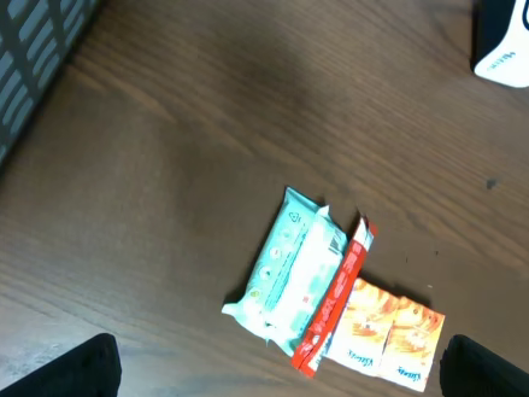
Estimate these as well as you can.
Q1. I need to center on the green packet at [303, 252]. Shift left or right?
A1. right

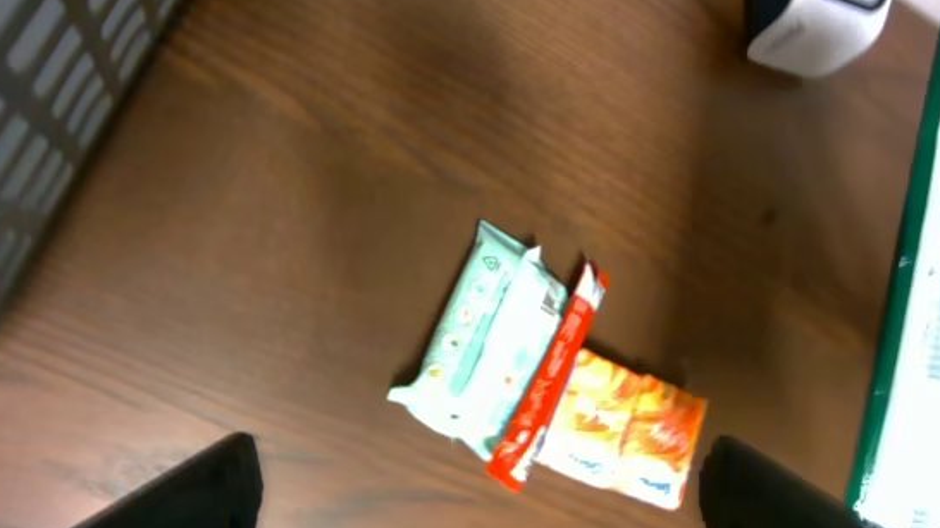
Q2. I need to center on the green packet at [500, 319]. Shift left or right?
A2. right

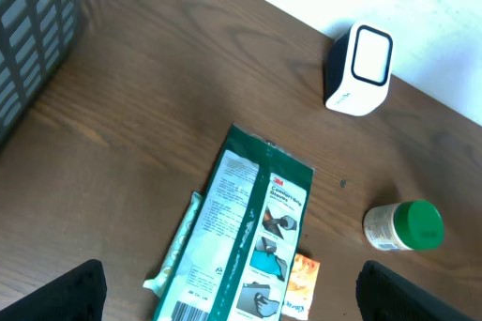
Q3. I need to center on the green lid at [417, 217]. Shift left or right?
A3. right

